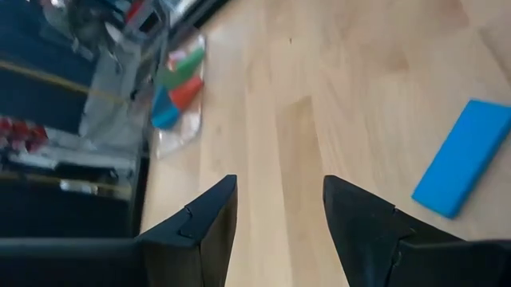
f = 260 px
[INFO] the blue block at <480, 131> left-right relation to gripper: right
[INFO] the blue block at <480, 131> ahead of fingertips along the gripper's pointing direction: 6cm
